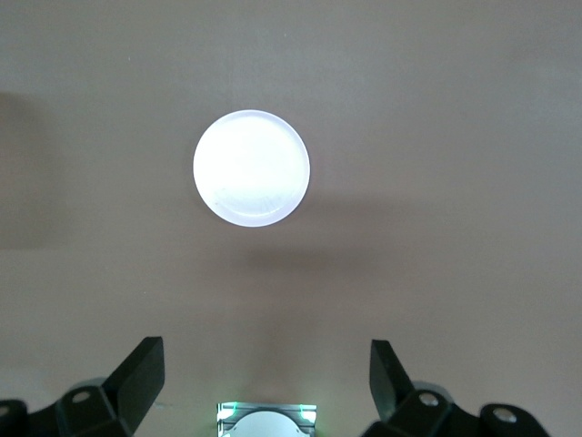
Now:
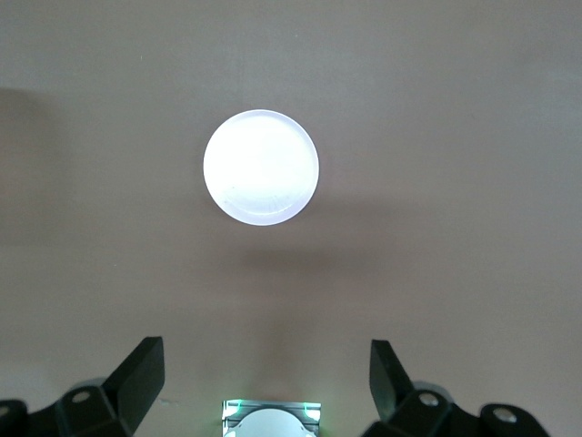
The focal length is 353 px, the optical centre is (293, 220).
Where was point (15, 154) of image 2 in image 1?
[4, 157]
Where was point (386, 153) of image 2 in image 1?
[377, 152]
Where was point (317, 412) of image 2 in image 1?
[313, 414]
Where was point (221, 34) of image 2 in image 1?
[209, 34]
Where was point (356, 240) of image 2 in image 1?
[349, 241]
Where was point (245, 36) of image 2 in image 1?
[234, 36]
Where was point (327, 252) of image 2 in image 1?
[320, 253]
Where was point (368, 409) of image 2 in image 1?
[367, 409]
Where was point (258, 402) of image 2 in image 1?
[253, 405]
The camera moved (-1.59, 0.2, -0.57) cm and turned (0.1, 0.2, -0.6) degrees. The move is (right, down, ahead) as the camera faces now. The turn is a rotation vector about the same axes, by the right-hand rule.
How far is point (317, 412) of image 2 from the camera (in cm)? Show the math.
Same point in image 1: (313, 414)
Lens distortion: small
Corrected for the turn = (313, 414) rotated by (-0.1, -0.2, 0.6) degrees = (310, 415)
Parallax in x = 310 − 317 = -7 px, too small to triangulate
Depth by eye ≈ 70.3 cm
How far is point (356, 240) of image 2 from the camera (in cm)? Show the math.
Same point in image 1: (349, 241)
Lens distortion: small
Corrected for the turn = (349, 241) rotated by (-0.1, -0.2, 0.6) degrees = (348, 242)
Parallax in x = 348 − 356 = -8 px, too small to triangulate
Depth by eye ≈ 61.2 cm
